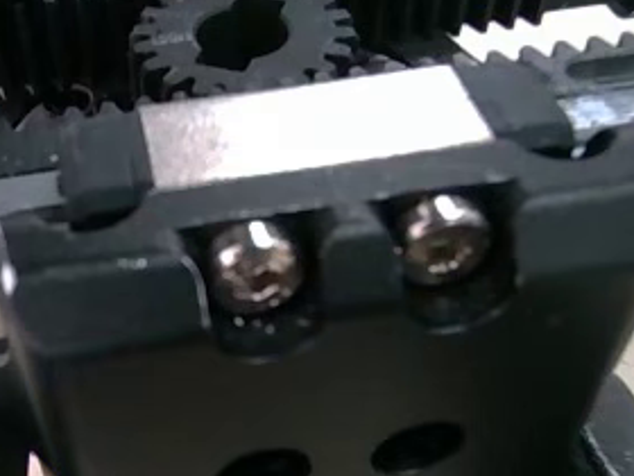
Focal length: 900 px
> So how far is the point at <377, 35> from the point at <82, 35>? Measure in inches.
0.9 inches
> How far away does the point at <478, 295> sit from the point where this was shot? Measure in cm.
5.6 centimetres
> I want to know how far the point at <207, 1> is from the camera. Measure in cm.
6.3 centimetres
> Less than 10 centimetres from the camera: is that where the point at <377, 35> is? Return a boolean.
true
